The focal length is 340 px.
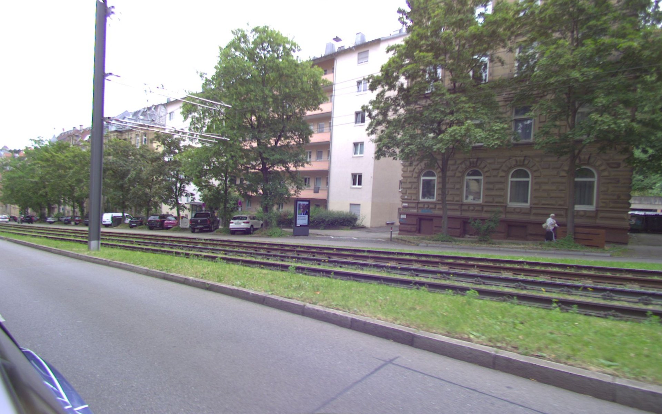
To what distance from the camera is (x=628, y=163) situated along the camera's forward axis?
15042mm

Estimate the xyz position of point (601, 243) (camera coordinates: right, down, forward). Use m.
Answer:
(12.14, 1.60, 15.14)

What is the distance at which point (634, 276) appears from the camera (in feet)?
25.6

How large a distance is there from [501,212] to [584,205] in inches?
195

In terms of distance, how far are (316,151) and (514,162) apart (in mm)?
20466

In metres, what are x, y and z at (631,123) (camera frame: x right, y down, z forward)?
(10.55, -2.76, 11.86)

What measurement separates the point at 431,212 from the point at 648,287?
55.2 ft

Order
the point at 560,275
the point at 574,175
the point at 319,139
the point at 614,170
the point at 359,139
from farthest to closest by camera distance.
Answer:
the point at 319,139 → the point at 359,139 → the point at 574,175 → the point at 614,170 → the point at 560,275

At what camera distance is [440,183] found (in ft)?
75.9

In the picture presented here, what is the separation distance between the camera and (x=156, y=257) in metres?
10.6

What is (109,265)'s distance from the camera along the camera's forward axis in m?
9.62

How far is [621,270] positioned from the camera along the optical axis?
8216mm

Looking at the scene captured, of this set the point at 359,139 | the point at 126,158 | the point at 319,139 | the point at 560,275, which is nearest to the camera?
the point at 560,275

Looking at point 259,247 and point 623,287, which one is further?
point 259,247

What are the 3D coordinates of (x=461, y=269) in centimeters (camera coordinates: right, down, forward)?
(356, 161, 899)

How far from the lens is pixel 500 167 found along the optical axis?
20704 mm

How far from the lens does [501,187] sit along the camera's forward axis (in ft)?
67.8

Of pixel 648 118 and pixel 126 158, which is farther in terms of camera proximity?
pixel 126 158

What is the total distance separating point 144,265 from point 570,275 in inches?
404

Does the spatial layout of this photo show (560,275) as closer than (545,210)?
Yes

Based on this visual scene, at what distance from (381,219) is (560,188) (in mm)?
15052

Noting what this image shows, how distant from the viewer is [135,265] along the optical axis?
912 cm

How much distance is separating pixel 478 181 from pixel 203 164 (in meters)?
20.8
